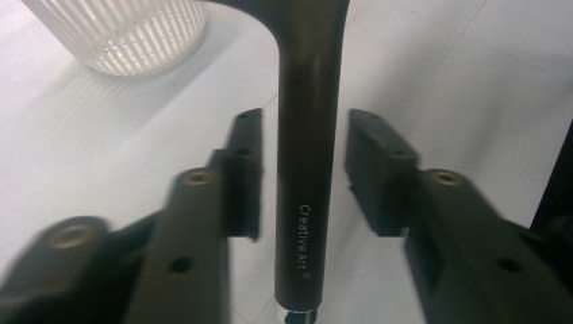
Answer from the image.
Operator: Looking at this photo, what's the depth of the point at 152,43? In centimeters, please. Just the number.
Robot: 22.5
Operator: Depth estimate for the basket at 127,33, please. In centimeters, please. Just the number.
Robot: 20.8
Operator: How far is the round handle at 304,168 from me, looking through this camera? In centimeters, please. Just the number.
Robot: 8.4
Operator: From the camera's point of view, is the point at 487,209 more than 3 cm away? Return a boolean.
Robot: True
